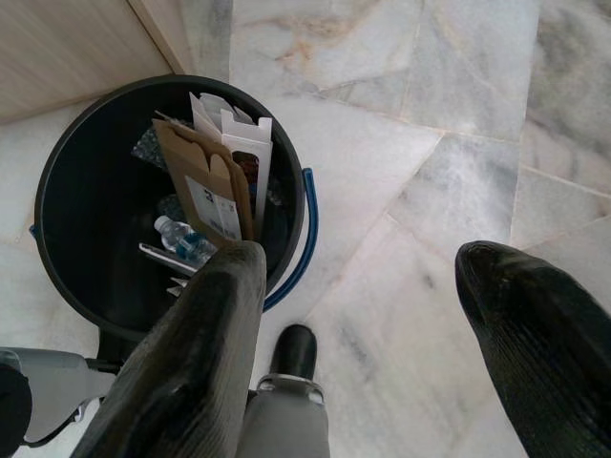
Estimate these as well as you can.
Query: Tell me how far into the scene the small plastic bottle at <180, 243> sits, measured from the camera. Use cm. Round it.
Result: 60 cm
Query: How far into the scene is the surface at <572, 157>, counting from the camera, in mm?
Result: 688 mm
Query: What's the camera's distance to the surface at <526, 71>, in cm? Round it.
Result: 72 cm
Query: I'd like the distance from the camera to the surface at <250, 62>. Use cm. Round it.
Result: 74 cm
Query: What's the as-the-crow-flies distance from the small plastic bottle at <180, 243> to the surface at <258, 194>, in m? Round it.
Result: 0.18 m
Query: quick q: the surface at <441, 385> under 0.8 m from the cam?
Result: Yes
